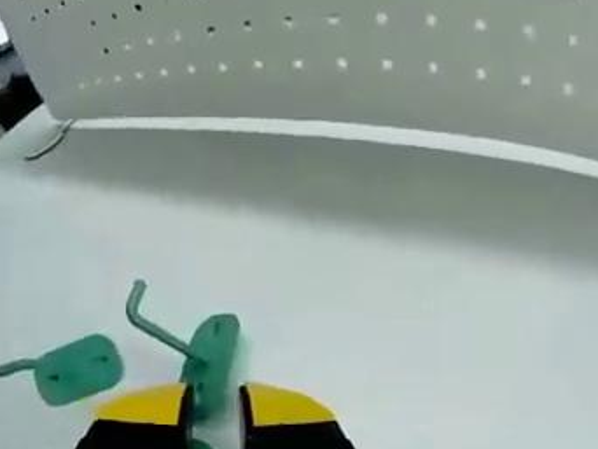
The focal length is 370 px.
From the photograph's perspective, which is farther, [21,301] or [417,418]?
[21,301]

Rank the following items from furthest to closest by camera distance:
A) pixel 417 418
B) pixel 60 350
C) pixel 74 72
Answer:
1. pixel 74 72
2. pixel 60 350
3. pixel 417 418

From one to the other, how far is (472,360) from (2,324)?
23.3 cm

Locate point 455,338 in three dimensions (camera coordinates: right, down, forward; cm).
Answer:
(6.1, 4.2, 12.7)

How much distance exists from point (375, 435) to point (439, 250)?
0.271 feet

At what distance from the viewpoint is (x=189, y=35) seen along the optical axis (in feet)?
0.67

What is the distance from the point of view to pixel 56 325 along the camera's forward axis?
0.15 metres

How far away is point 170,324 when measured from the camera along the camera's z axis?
0.486 ft

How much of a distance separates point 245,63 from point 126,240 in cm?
12.7

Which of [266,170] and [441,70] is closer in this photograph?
[441,70]

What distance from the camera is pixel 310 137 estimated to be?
0.749 ft

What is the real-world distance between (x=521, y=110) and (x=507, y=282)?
92 mm

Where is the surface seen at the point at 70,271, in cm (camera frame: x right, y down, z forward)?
(-12.6, 2.8, 17.7)

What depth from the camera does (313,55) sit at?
189 mm

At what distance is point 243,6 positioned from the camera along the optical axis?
0.18 meters

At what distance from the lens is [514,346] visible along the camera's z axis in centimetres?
11.8

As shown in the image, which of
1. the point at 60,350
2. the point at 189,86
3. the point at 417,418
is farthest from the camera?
the point at 189,86

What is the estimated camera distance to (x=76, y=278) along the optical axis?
0.17m

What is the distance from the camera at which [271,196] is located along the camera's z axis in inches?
7.72

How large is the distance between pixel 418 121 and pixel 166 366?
0.18 meters

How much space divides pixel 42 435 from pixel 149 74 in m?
0.24

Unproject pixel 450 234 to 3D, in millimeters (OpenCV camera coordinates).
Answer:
(70, 5, 160)

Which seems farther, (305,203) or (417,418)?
(305,203)
